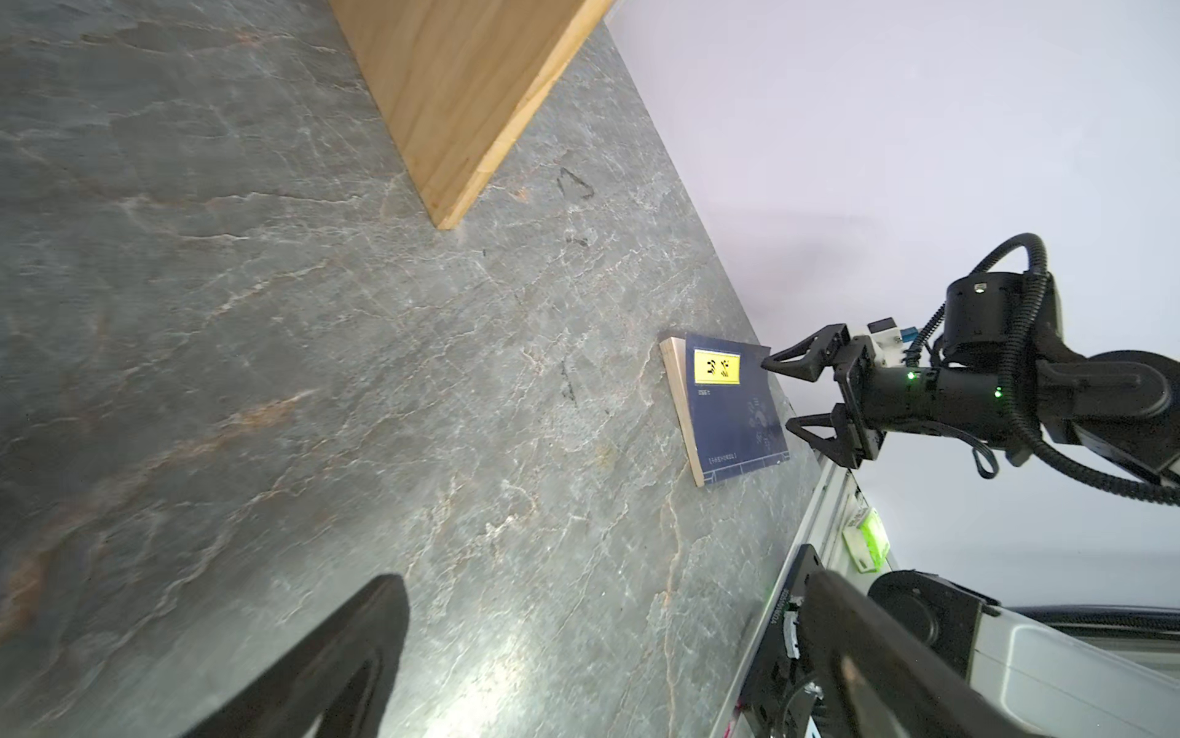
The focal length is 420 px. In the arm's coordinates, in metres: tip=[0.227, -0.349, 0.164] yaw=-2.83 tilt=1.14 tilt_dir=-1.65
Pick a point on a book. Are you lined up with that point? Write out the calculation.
Book: at (732, 409)
Spot straight below the gripper: (385, 617)
Gap right in the picture ≈ 0.300 m
Gap up in the picture ≈ 0.178 m
Picture right, in the arm's axes = (cos(yaw), sin(yaw)) = (cos(-2.83), sin(-2.83)) = (-0.952, -0.307)
Picture up, in the arm's axes = (-sin(yaw), cos(yaw)) = (0.307, -0.952)
Move = gap right × picture right + gap up × picture up = 0.300 × (-0.952, -0.307) + 0.178 × (0.307, -0.952) = (-0.231, -0.262) m
Target = tip + move = (0.227, -0.349) + (-0.231, -0.262) = (-0.004, -0.611) m
Distance to move = √((-0.231)² + (-0.262)²) = 0.349 m
Lined up (within 0.02 m)? 0.349 ≥ 0.02, so no
